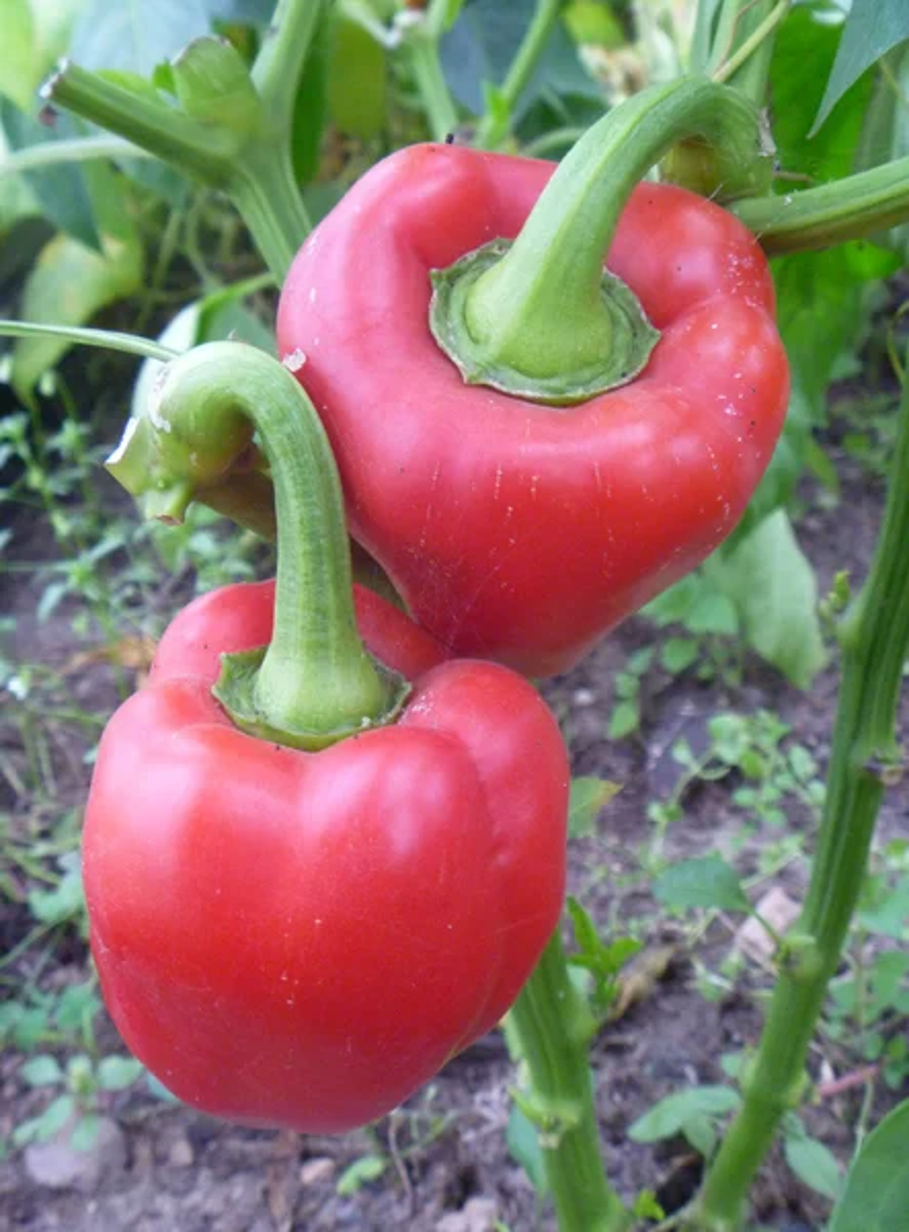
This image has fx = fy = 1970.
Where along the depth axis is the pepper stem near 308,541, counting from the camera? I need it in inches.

12.0

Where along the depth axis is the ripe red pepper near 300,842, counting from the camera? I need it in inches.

11.9

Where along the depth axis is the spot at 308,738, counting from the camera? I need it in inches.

12.5

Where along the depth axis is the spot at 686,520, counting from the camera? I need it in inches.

12.0

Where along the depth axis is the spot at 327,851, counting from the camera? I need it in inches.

11.8

